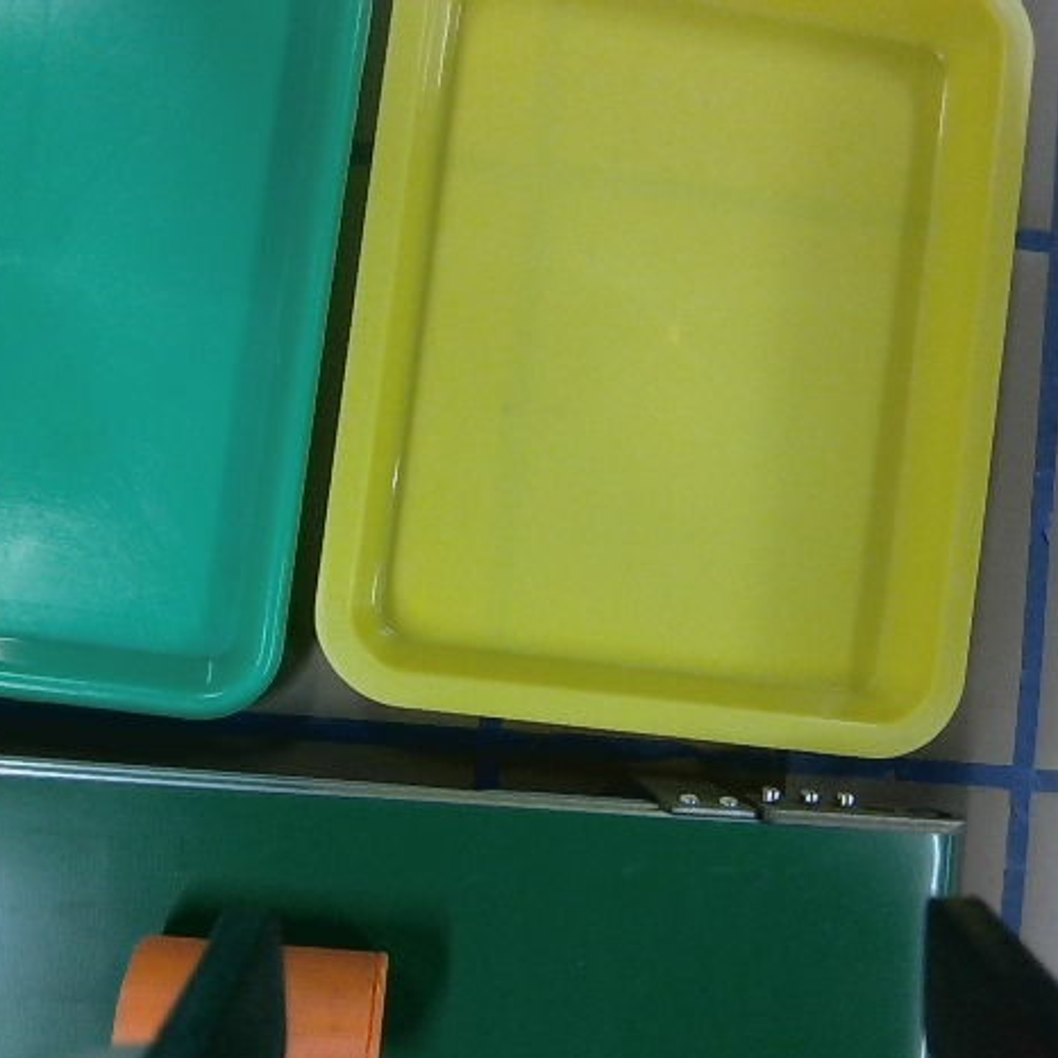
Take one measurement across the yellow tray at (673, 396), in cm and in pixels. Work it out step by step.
Real size ≈ 26.0 cm
Opposite edges: (358, 315), (994, 385)
Size in pixels = √((994 − 358)² + (385 − 315)²) = 640 px
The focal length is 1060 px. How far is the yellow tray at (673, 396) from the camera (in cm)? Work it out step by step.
Depth = focal length × real size ÷ size in pixels = 1060 × 26.0 ÷ 640 = 43.1 cm
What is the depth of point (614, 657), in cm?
44.3
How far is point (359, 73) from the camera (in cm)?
41.3
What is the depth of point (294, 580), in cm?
42.6
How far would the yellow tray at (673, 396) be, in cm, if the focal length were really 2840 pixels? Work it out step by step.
Depth = focal length × real size ÷ size in pixels = 2840 × 26.0 ÷ 640 = 115.4 cm
